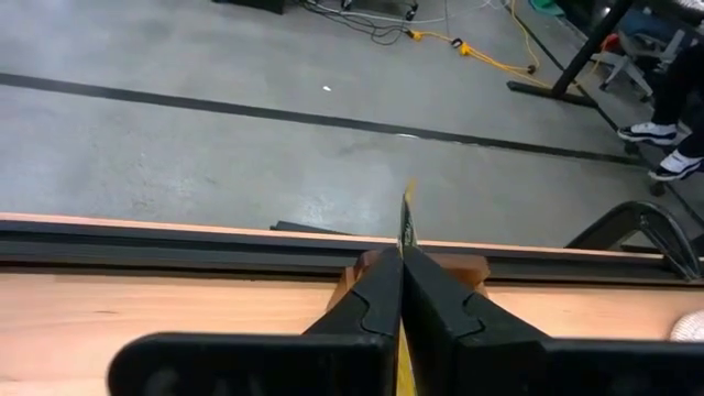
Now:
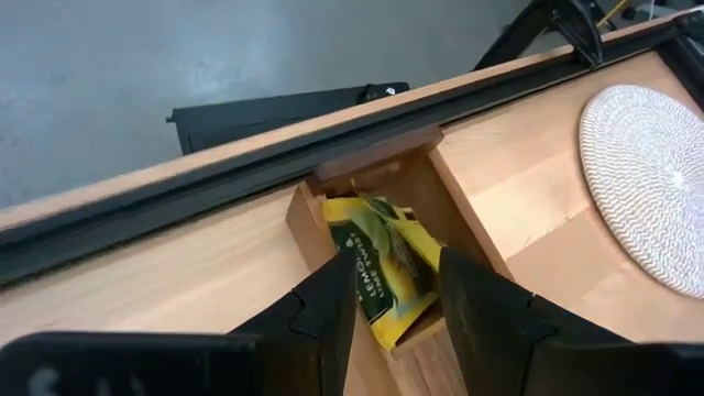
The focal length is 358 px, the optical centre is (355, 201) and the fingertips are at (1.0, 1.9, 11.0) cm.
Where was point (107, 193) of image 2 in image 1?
[201, 230]
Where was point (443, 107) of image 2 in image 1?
[504, 263]
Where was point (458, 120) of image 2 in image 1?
[518, 281]
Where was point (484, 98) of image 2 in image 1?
[550, 268]
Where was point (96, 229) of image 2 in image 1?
[179, 249]
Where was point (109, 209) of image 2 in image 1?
[196, 240]
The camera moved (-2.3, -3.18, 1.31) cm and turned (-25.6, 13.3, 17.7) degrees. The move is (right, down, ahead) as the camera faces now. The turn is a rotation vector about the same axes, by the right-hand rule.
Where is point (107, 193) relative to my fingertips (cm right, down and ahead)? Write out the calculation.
In image 1: (201, 230)
Lens distortion: small
With the camera's turn undone = (201, 230) rotated by (25.6, -13.3, -17.7) degrees = (74, 129)
Parallax in y = 129 - 193 = -64 px
Pixels from centre = 129 - 201 = -72 px
Depth = (focal length · move down - pixels from centre · move ahead) / parallax = (358 · (-3.18) - (-72) · 1.31) / (-64) = (-1138.44 - (-94.32)) / (-64) = -1044.12 / (-64) = 16.3 cm
Right of the camera = (x - centre x) · depth / focal length = (107 - 355) · 16.3 / 358 = -11.3 cm
Down from the camera = (y - centre y) · depth / focal length = (193 - 201) · 16.3 / 358 = -0.4 cm
Offset = (right, down, depth) - fingertips = (-11.3, -0.4, 16.3) - (1.0, 1.9, 11.0) = (-12.3, -2.3, 5.3) cm
Would closing now pinch that exact spot? no
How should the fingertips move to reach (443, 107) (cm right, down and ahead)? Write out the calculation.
In image 1: (504, 263)
Lens distortion: small
With the camera's turn undone = (504, 263) rotated by (25.6, -13.3, -17.7) degrees = (405, 67)
Parallax in y = 67 - 107 = -40 px
Pixels from centre = 67 - 201 = -134 px
Depth = (focal length · move down - pixels from centre · move ahead) / parallax = (358 · (-3.18) - (-134) · 1.31) / (-40) = (-1138.44 - (-175.54)) / (-40) = -962.9 / (-40) = 24.1 cm
Right of the camera = (x - centre x) · depth / focal length = (443 - 355) · 24.1 / 358 = 5.9 cm
Down from the camera = (y - centre y) · depth / focal length = (107 - 201) · 24.1 / 358 = -6.3 cm
Offset = (right, down, depth) - fingertips = (5.9, -6.3, 24.1) - (1.0, 1.9, 11.0) = (4.9, -8.2, 13.1) cm
Would closing now pinch that exact spot? no
